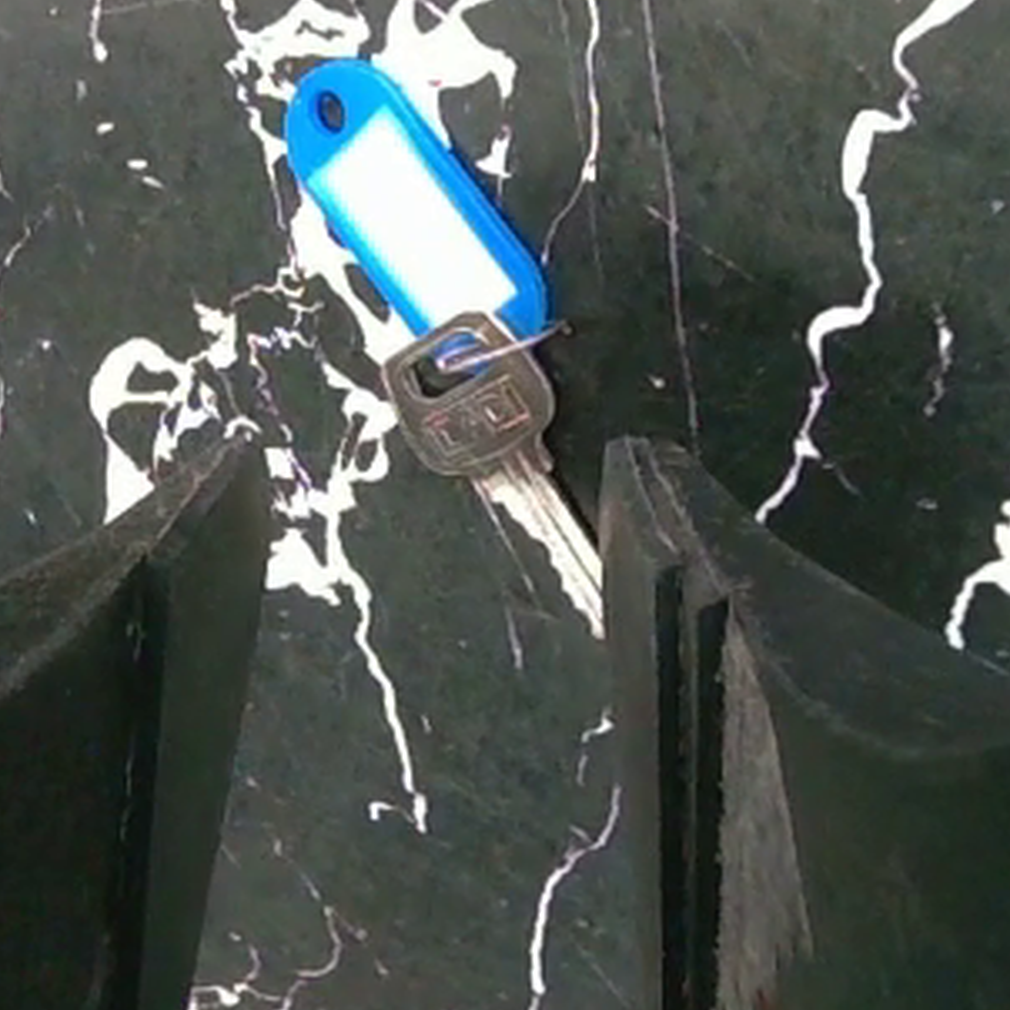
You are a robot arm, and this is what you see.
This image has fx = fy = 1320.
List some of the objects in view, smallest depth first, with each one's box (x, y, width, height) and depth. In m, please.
- blue key tag: [284, 60, 264, 278], 0.178 m
- silver metal key: [385, 314, 217, 321], 0.183 m

